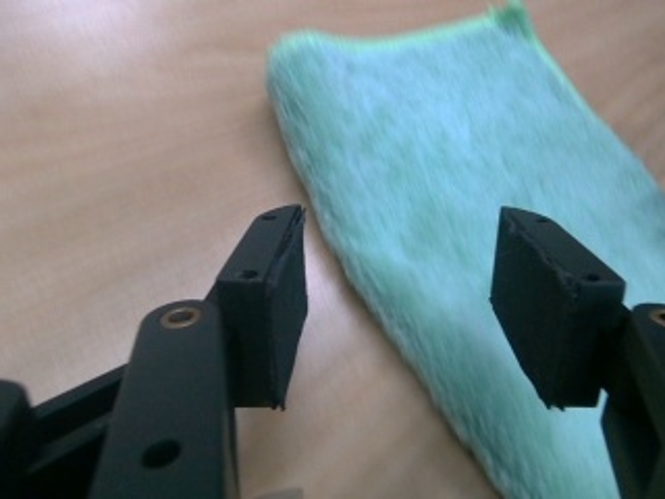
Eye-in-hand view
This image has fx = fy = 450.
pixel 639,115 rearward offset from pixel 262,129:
39 mm.
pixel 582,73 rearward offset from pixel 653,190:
35 mm.
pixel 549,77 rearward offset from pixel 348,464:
71 mm.
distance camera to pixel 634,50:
216 mm.
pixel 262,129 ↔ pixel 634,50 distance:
198 mm.
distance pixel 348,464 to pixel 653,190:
153 mm.
